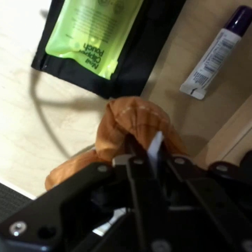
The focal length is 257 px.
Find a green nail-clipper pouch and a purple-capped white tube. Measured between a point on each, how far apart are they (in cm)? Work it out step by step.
Green nail-clipper pouch: pixel (95, 38), depth ≈ 21.1 cm
Purple-capped white tube: pixel (210, 63), depth ≈ 22.5 cm
Gap across the image ≈ 10.2 cm
Depth gap = 22.5 − 21.1 = 1.4 cm
Straight-line distance = √(gap across the image² + depth gap²) = √(10.2² + 1.4²) = 10.3 cm
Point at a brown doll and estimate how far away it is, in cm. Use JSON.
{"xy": [126, 122], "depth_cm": 16.1}
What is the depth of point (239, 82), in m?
0.24
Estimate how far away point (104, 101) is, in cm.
25.7
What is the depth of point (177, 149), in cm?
14.9
